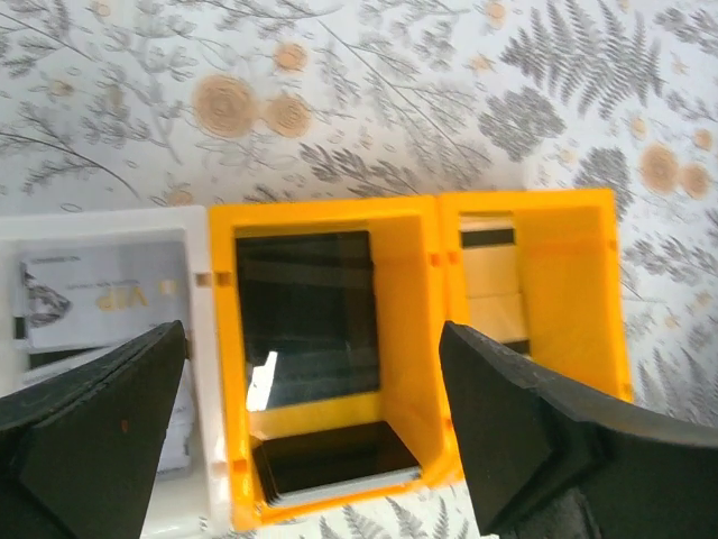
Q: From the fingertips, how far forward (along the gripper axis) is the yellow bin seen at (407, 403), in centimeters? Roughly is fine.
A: about 5 centimeters
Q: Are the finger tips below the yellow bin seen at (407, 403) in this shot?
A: no
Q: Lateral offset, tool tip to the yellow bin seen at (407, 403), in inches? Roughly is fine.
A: right by 2 inches
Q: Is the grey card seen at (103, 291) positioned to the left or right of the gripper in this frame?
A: left
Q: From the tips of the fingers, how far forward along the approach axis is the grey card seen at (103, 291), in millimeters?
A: about 89 millimeters
